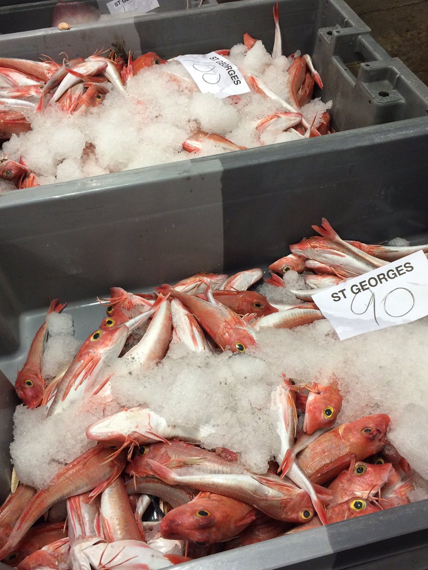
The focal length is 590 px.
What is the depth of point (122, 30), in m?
1.549
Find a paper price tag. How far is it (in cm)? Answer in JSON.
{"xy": [214, 74], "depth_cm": 147.8}
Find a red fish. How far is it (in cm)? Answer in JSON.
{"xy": [33, 365], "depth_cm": 113.1}
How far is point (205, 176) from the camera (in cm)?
114.7
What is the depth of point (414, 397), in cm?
99.8
